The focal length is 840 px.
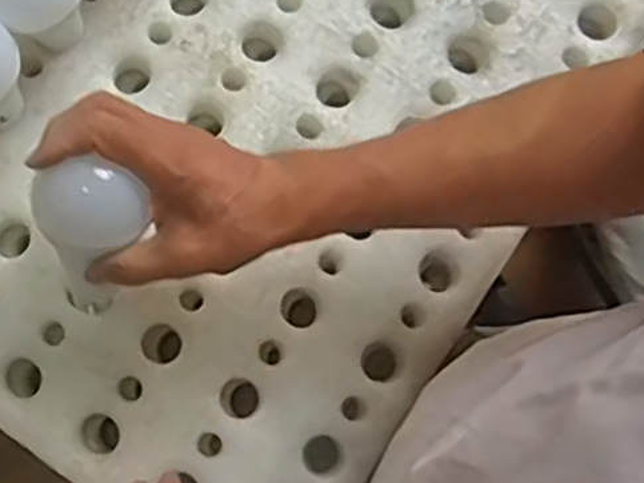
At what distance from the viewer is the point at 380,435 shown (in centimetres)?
55.2

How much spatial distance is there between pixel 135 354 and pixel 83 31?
22.6 cm

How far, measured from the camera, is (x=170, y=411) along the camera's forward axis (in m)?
0.531

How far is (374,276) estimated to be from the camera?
571 millimetres

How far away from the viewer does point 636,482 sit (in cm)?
29.7

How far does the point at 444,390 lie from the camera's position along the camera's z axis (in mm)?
494

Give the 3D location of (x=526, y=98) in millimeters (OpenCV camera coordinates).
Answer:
(96, -72, 452)

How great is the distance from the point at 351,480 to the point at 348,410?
0.141 feet

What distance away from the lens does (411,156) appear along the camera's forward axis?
1.456ft

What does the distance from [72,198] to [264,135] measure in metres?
0.185

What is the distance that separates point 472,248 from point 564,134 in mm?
151

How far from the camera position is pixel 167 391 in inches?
21.00

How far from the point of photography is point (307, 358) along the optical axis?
550 millimetres

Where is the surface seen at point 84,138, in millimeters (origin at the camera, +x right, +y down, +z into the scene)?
(-117, -51, 399)

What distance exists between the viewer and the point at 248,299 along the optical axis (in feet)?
1.791

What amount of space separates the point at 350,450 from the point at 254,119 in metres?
0.224

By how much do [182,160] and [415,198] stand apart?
12.0 cm

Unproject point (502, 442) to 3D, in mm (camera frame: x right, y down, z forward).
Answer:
(68, 81, 368)
